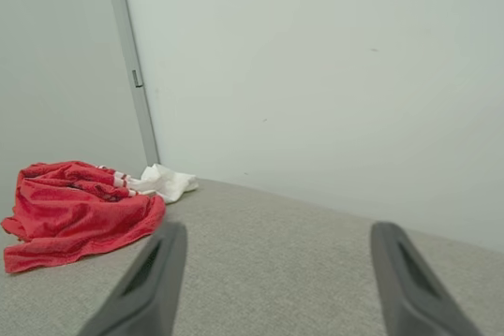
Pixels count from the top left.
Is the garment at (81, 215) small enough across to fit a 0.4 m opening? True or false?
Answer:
true
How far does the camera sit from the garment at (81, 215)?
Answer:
approximately 17.8 in
